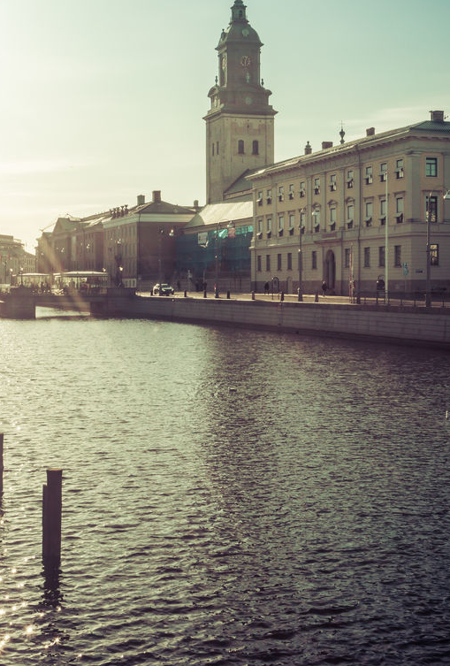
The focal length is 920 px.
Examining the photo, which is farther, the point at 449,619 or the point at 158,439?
the point at 158,439

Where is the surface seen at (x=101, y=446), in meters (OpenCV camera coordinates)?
(-3.53, 3.22, 26.30)

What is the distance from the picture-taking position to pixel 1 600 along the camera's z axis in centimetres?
1414

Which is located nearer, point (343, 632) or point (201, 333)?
point (343, 632)

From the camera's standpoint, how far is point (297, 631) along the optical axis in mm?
13086

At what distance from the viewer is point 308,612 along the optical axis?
1380 centimetres

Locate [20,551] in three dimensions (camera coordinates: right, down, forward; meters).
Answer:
(-3.66, 3.90, 16.56)

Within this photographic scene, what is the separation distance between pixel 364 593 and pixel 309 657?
8.66ft

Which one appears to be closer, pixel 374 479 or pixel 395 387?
pixel 374 479

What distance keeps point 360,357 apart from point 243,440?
26011 millimetres

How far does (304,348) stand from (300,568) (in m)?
44.3

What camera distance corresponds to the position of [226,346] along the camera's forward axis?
2501 inches

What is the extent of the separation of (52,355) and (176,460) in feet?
118

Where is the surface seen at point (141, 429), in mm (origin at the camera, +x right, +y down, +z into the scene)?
(-2699, 3078, 29594)

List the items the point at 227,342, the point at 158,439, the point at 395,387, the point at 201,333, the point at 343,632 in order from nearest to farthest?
the point at 343,632, the point at 158,439, the point at 395,387, the point at 227,342, the point at 201,333

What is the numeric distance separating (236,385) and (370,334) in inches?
828

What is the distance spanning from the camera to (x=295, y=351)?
5758 cm

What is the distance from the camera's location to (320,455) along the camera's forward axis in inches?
994

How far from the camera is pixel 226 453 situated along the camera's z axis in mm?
25675

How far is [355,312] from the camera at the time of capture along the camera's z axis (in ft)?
204

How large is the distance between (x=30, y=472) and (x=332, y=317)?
44359mm

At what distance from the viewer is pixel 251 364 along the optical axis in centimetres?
5030

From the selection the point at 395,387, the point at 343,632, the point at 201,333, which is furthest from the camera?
the point at 201,333
